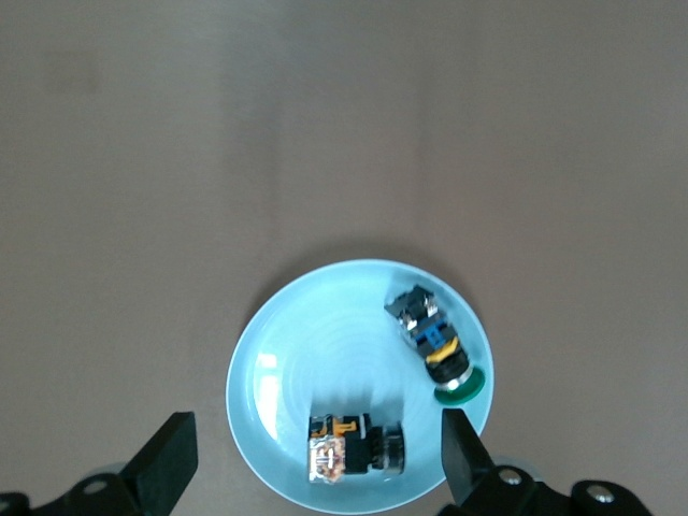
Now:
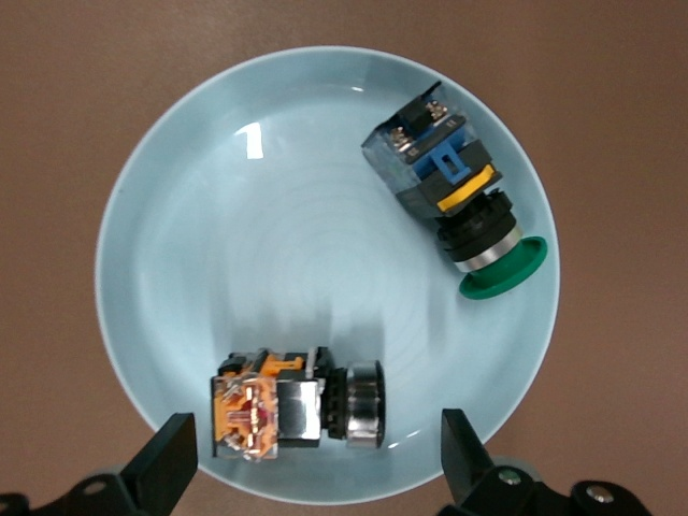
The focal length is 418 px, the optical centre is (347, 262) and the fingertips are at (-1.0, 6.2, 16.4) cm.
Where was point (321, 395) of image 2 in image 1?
[369, 446]
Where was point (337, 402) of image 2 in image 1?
[378, 449]
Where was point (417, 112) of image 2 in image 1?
[419, 310]
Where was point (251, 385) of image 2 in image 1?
[329, 442]
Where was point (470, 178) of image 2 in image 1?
[445, 346]
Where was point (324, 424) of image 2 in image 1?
[370, 461]
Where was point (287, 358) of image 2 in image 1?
[345, 421]
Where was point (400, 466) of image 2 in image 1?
[409, 486]
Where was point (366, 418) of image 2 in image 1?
[395, 461]
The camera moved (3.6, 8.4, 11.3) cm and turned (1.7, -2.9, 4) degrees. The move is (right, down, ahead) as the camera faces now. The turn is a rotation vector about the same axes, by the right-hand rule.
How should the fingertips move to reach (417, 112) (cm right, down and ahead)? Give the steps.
In image 1: (419, 310)
Lens distortion: small
Without the rotation = (419, 310) rotated by (-1.7, 2.9, -4) degrees = (445, 317)
Parallax in y = 317 - 112 = 205 px
Pixels from centre = 317 - 262 = 55 px
Depth = (focal length * move down - pixels from centre * move ahead) / parallax = (418 * 8.4 - 55 * 11.3) / 205 = (3511.2 - 621.5) / 205 = 2889.7 / 205 = 14.1 cm
Right of the camera = (x - centre x) * depth / focal length = (417 - 347) * 14.1 / 418 = 2.4 cm
Down from the camera = (y - centre y) * depth / focal length = (112 - 262) * 14.1 / 418 = -5.1 cm
From the fingertips = (right, down, depth) - fingertips = (2.4, -5.1, 14.1) - (-1.0, 6.2, 16.4) = (3.4, -11.3, -2.3) cm
Is that point where the fingertips would close? no
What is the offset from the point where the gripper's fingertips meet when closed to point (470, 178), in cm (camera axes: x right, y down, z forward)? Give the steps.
In image 1: (445, 346)
Lens distortion: small
Without the rotation = (445, 346) rotated by (-1.7, 2.9, -4) degrees = (474, 352)
Parallax in y = 352 - 178 = 174 px
Pixels from centre = 352 - 262 = 90 px
Depth = (focal length * move down - pixels from centre * move ahead) / parallax = (418 * 8.4 - 90 * 11.3) / 174 = (3511.2 - 1017) / 174 = 2494.2 / 174 = 14.3 cm
Right of the camera = (x - centre x) * depth / focal length = (470 - 347) * 14.3 / 418 = 4.2 cm
Down from the camera = (y - centre y) * depth / focal length = (178 - 262) * 14.3 / 418 = -2.9 cm
From the fingertips = (right, down, depth) - fingertips = (4.2, -2.9, 14.3) - (-1.0, 6.2, 16.4) = (5.2, -9.1, -2.1) cm
Is that point where the fingertips would close? no
